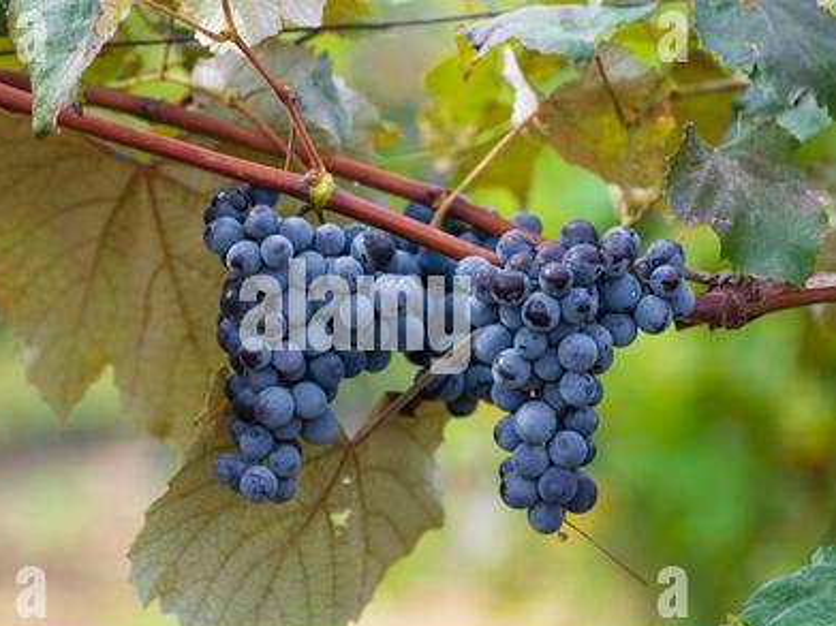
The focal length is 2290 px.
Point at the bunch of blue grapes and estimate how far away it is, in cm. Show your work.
Location: (279, 366)
Edges: (270, 501), (302, 218)
Apparent span = sqrt((302 - 270)^2 + (501 - 218)^2) = 285 px
Physical span: about 9.7 cm
Depth = focal length * physical span / apparent span = 2290 * 9.7 / 285 = 77.9 cm
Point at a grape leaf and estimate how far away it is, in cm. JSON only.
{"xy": [88, 268], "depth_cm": 93.5}
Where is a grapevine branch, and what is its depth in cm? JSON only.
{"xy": [268, 148], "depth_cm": 85.6}
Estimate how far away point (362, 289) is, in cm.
77.6
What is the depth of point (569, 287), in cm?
74.3
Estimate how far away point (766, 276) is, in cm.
76.3
